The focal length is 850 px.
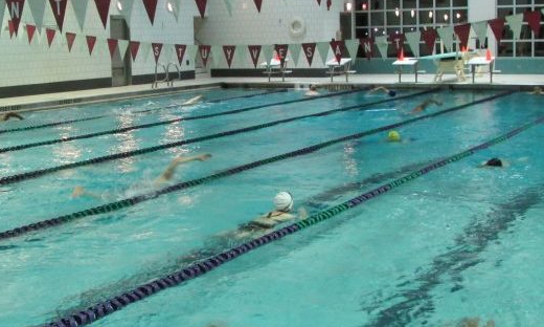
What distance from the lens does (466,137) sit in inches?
427

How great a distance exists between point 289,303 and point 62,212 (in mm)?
2894

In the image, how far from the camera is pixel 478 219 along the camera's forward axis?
631 centimetres

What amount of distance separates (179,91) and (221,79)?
319 cm

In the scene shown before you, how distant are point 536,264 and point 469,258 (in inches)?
15.1

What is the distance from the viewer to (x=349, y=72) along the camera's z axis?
22567 mm

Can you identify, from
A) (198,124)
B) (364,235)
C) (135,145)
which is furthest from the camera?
(198,124)

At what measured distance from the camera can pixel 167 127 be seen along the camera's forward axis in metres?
12.7

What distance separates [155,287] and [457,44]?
1718cm

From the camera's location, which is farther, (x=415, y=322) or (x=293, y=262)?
(x=293, y=262)

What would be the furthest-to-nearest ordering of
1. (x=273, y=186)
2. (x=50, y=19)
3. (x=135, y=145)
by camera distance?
(x=50, y=19)
(x=135, y=145)
(x=273, y=186)

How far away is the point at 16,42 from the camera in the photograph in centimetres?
1741

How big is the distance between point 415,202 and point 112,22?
14653 mm

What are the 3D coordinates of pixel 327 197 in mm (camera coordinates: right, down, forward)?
(469, 288, 7265)

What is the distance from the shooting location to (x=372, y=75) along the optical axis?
73.5ft

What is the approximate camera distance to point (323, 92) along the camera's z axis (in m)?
18.3

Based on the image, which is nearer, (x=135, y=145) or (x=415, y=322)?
(x=415, y=322)

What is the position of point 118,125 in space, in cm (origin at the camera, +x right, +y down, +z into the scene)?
(-236, -59, 1305)

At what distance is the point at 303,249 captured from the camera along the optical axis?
5.56 metres

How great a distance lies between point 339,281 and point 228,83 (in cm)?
1622

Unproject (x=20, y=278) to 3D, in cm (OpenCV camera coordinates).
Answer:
(-150, 68, 497)

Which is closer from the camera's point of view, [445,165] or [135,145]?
[445,165]

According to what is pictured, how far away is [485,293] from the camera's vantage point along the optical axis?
15.1ft
